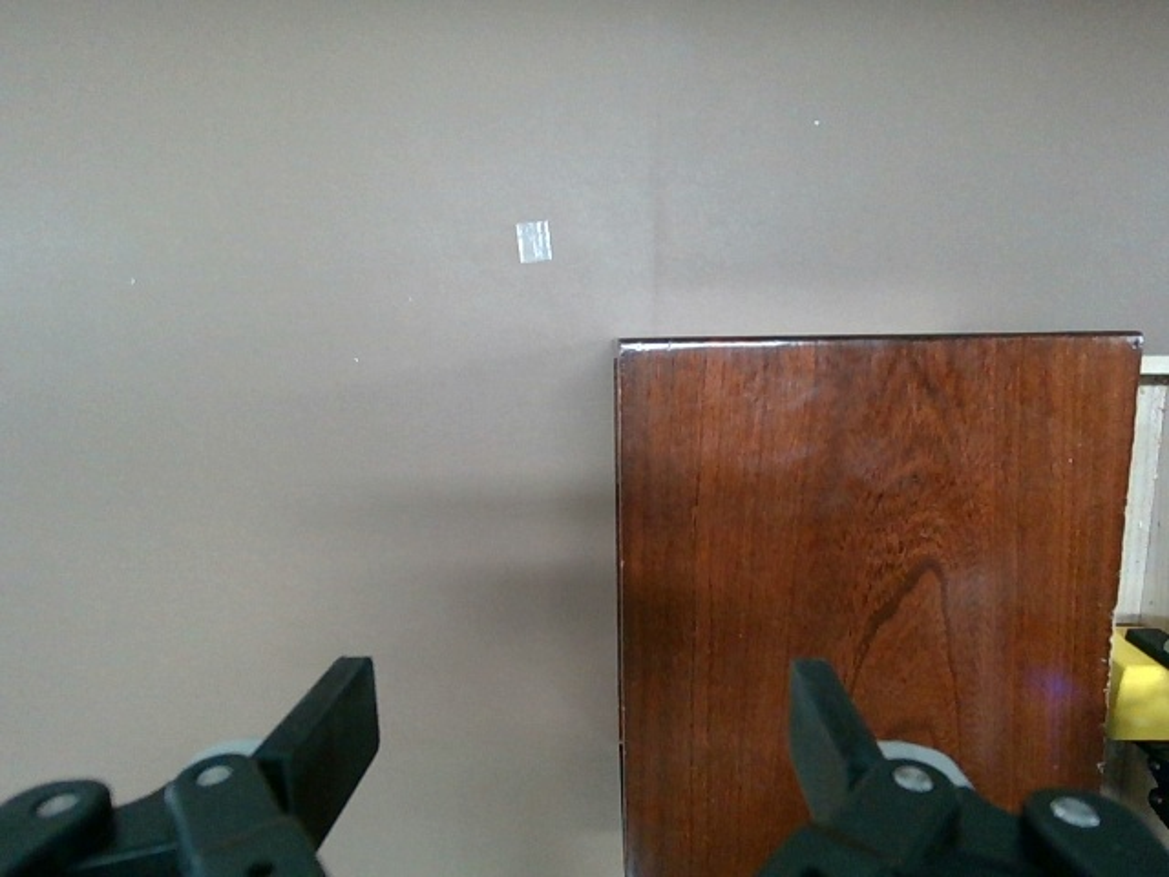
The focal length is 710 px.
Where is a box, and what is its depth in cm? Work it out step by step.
Pixel: (877, 585)
Edge pixels: (619, 608), (1115, 602)
Size in the image = √((1115 − 619)² + (608 − 602)²) = 496 px
Actual size ≈ 25.5 cm
Distance from the camera = focal length × actual size / size in the image = 710 × 25.5 / 496 = 36.5 cm
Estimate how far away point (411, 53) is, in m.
0.516
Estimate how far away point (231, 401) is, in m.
0.561
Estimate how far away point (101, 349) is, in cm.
55.6
